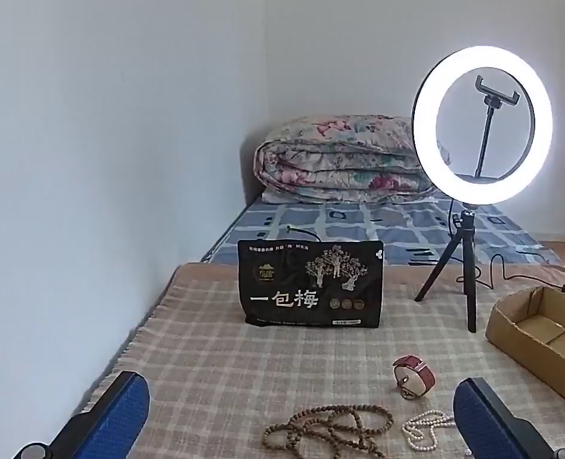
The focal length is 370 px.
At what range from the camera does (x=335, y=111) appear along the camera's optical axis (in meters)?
1.761

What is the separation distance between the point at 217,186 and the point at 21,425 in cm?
89.2

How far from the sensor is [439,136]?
1.741 metres

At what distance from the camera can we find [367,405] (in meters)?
0.421

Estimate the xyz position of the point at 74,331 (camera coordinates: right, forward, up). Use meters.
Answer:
(-0.302, 0.453, -0.138)

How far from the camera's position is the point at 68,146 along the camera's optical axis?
44.7 centimetres

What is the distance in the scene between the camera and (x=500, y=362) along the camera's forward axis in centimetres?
46.5

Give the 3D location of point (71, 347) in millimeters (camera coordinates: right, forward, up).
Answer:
(-304, 442, -159)

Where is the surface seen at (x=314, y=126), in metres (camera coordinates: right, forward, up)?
(0.117, 1.350, 0.390)

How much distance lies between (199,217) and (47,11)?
2.237 ft

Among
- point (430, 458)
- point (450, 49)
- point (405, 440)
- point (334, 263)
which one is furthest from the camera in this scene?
point (450, 49)

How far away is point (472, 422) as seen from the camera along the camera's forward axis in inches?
3.42

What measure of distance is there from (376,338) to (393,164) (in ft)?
3.037

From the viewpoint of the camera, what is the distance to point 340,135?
1.320 meters

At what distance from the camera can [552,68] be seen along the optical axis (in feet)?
4.837

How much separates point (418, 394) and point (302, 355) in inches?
7.34

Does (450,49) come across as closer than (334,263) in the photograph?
No

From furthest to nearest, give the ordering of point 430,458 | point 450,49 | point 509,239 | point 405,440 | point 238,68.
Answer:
point 450,49 > point 238,68 > point 509,239 > point 405,440 > point 430,458

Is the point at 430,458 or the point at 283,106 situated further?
the point at 283,106

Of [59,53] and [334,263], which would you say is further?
[334,263]

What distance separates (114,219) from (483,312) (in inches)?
26.82

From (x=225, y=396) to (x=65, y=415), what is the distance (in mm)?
239

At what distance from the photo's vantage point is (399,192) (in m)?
1.380
